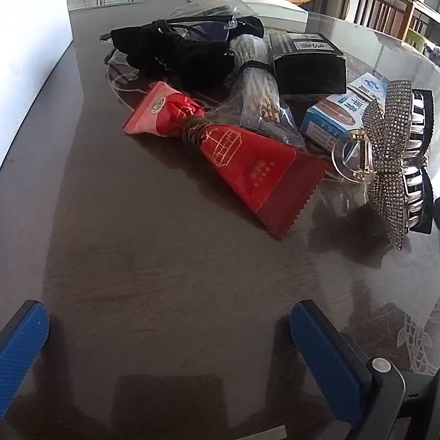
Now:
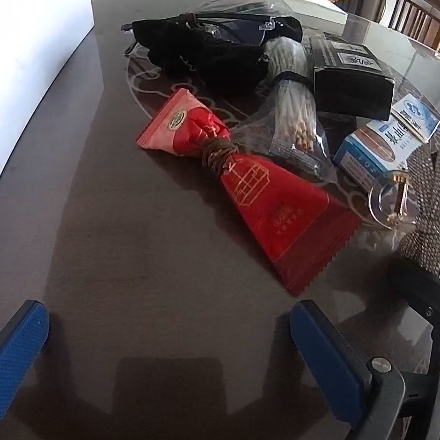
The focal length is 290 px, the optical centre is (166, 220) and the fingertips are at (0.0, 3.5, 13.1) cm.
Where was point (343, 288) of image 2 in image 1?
[324, 250]
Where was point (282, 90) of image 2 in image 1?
[246, 76]
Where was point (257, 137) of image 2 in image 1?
[228, 118]
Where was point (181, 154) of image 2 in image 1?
[164, 134]
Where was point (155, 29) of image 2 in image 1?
[132, 35]
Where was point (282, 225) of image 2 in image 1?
[258, 177]
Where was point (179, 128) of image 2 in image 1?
[161, 111]
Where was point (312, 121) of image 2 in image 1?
[275, 97]
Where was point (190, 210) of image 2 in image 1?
[176, 184]
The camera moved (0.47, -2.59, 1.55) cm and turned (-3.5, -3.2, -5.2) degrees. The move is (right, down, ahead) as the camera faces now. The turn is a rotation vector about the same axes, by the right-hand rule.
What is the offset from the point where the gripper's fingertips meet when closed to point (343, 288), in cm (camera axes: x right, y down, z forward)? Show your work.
Match in image 1: (324, 250)
Lens distortion: too large to triangulate
Depth by eye ≈ 11.7 cm
Right of the camera ≈ 8.5 cm
Down from the camera ≈ 3.3 cm
Offset = (right, down, depth) - fingertips = (8.5, 3.3, 11.7) - (0.0, 3.5, 13.1) = (8.5, -0.2, -1.4) cm
Would closing now pinch that exact spot? no
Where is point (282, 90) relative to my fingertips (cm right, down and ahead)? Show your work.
Match in image 1: (246, 76)
Lens distortion: significant, but it mostly cancels in the depth
Without the rotation = (246, 76) rotated by (3.5, 3.2, 5.2) degrees = (281, 59)
Parallax in y = 59 - 90 = -31 px
Pixels from centre = 59 - 220 = -161 px
Depth = (focal length * move down - pixels from centre * move ahead) / parallax = (290 * (-2.59) - (-161) * 1.55) / (-31) = (-751.1 - (-249.55)) / (-31) = -501.55 / (-31) = 16.2 cm
Right of the camera ≈ 7.4 cm
Down from the camera ≈ -8.3 cm
Offset = (right, down, depth) - fingertips = (7.4, -8.3, 16.2) - (0.0, 3.5, 13.1) = (7.4, -11.8, 3.1) cm
Would closing now pinch that exact spot? no
